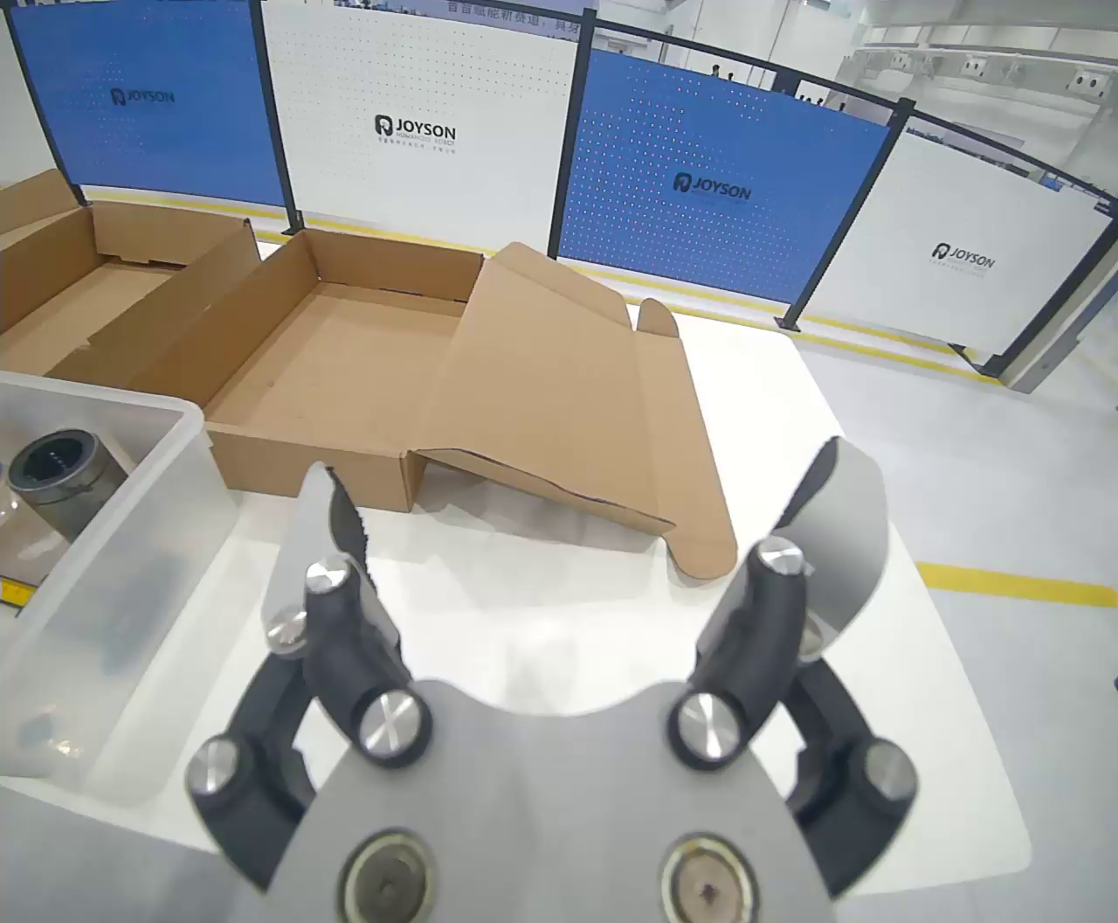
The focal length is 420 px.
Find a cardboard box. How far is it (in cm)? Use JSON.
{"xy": [370, 357], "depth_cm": 42.9}
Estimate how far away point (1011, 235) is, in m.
1.942
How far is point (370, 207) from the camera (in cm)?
225.6
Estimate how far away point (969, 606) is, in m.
1.240
